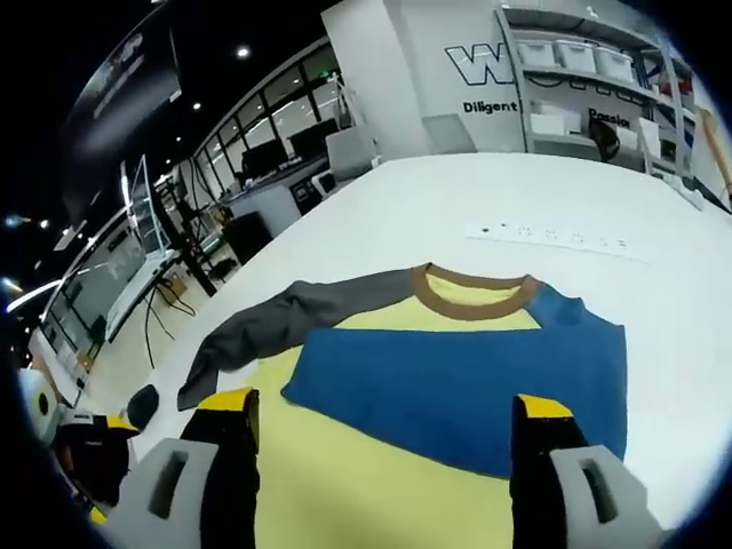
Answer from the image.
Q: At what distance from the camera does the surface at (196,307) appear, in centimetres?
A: It's roughly 225.3 cm from the lens.
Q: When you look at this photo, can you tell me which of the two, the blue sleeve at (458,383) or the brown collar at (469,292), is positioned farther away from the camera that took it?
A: The brown collar is deeper.
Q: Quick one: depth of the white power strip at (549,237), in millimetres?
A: The white power strip at (549,237) sits about 276 mm away.
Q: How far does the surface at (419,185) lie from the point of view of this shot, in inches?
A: Roughly 22.0 in from the viewpoint.
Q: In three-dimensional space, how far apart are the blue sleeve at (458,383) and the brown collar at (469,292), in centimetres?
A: It's about 10.4 cm.
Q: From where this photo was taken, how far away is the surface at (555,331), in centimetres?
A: Its depth is about 17.1 cm.
